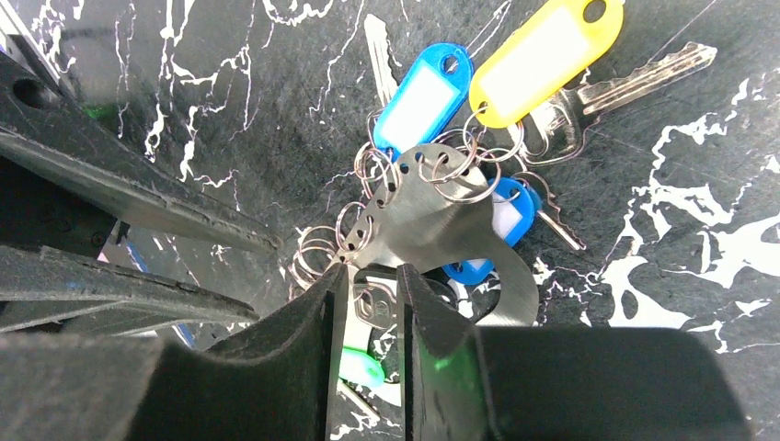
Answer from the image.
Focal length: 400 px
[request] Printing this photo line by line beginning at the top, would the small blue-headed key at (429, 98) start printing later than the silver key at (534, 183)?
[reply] no
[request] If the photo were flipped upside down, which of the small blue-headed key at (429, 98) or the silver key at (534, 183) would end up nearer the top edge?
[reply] the silver key
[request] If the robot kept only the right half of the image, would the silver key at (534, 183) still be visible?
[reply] yes
